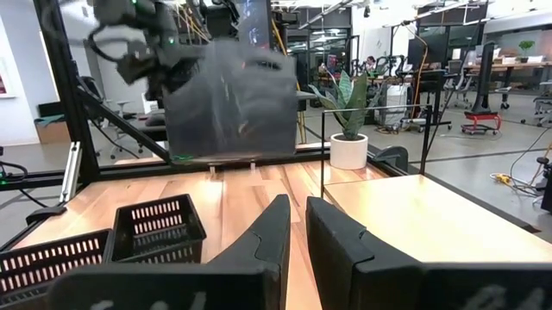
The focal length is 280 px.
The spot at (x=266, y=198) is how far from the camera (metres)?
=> 0.568 m
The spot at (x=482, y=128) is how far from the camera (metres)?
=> 3.921 m
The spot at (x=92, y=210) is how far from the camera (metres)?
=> 0.545 m
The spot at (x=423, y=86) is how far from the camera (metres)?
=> 3.544 m
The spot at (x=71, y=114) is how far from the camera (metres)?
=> 0.634 m
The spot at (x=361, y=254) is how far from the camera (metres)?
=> 0.062 m
